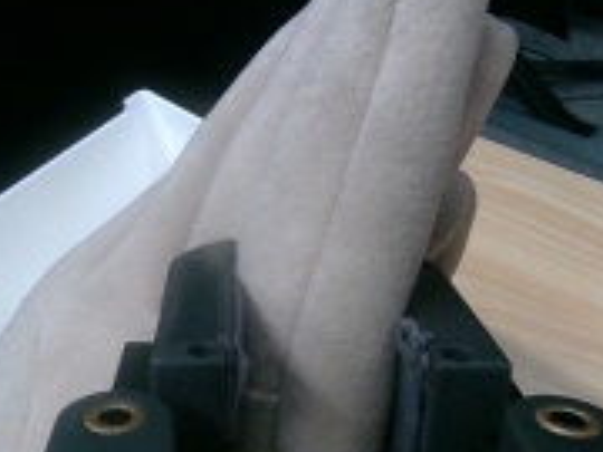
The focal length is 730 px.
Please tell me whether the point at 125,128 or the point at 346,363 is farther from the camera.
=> The point at 125,128.
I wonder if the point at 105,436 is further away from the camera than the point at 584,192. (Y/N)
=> N.
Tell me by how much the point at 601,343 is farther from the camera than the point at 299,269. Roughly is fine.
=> 31 cm.
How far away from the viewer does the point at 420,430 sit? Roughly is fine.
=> 8 cm.
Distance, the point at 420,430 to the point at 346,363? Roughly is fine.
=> 1 cm.
